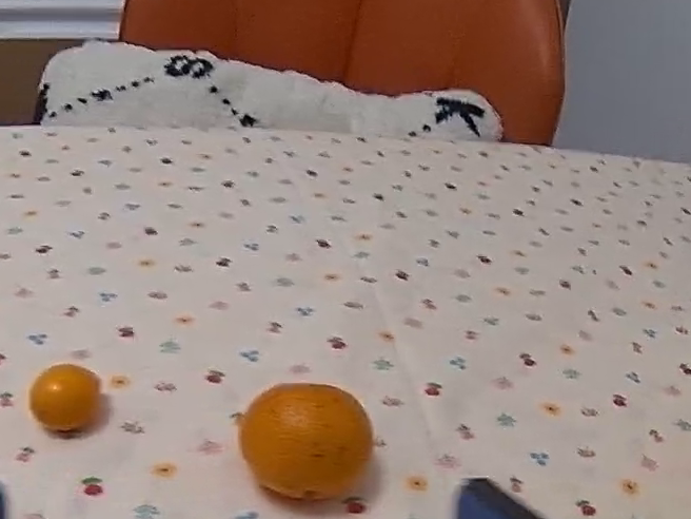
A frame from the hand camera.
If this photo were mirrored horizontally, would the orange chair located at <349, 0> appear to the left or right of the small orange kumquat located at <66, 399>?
Left.

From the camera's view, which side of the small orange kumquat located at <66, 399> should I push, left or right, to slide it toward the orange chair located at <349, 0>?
Left.

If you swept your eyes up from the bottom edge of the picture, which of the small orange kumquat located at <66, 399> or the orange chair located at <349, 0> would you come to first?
The small orange kumquat.

